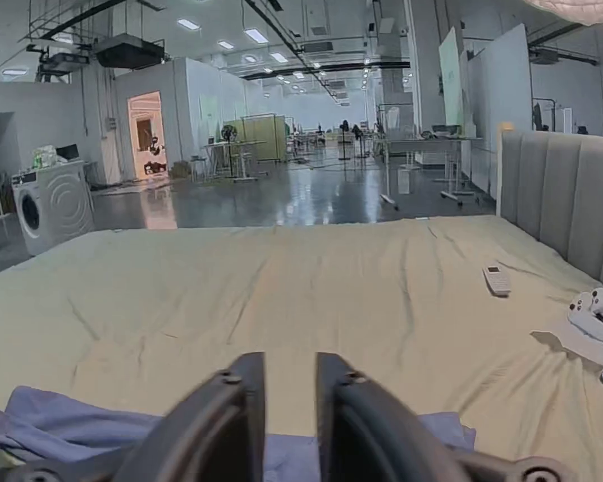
### Work out how far the surface at (397, 9) is from the camera's viewpoint. No need to be exact.
About 5.6 meters.

### How far back from the lens is the surface at (435, 107)? No need to be exact.
About 5.3 meters.

### Please report the distance between the lens and the surface at (347, 0). No need to be exact.
About 5.8 meters.

